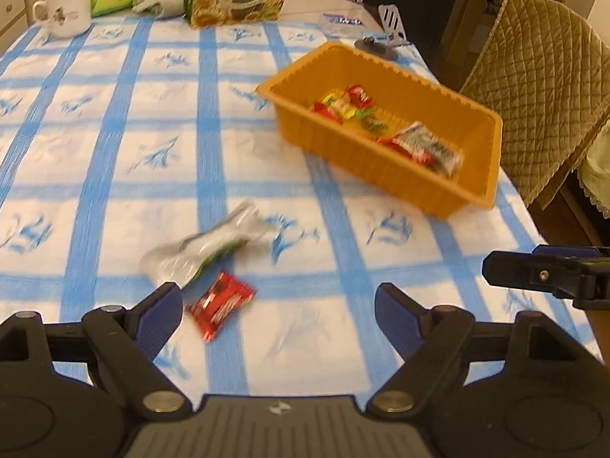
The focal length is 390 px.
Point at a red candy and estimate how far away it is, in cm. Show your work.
Position in the image: (220, 305)
Edge pixels: (205, 292), (229, 315)
Size in pixels = sqrt((229 - 205)**2 + (315 - 292)**2) = 33 px
Actual size ~ 2.5 cm
Depth = focal length * actual size / size in pixels = 390 * 2.5 / 33 = 29.5 cm
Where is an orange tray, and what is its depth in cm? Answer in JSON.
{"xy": [400, 178], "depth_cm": 39.8}
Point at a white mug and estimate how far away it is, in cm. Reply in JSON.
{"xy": [66, 10], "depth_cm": 55.1}
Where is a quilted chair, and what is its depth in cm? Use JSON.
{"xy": [542, 81], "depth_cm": 78.8}
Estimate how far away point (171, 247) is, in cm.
31.6
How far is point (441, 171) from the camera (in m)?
0.456
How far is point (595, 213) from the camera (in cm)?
158.8
